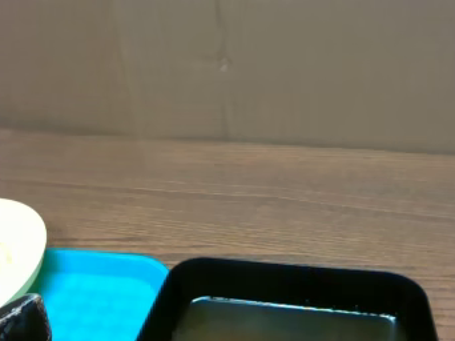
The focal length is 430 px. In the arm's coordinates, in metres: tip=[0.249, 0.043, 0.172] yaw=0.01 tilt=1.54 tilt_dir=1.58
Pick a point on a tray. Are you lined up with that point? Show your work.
Tray: at (240, 309)
Going straight down, the gripper lands: below the image
Offset right in the image ≈ -0.015 m
Offset up in the image ≈ 0.184 m
Image right, in the arm's axes = (cos(yaw), sin(yaw)) = (cos(0.01), sin(0.01)) = (1.000, 0.010)
Image up, in the arm's axes = (-sin(yaw), cos(yaw)) = (-0.010, 1.000)
Move = offset right × image right + offset up × image up = -0.015 × (1.000, 0.010) + 0.184 × (-0.010, 1.000) = (-0.017, 0.184) m
Target = tip + move = (0.249, 0.043) + (-0.017, 0.184) = (0.232, 0.227) m
Distance to move = √((-0.017)² + 0.184²) = 0.185 m
Lined up (within 0.02 m)? 0.185 ≥ 0.02, so no
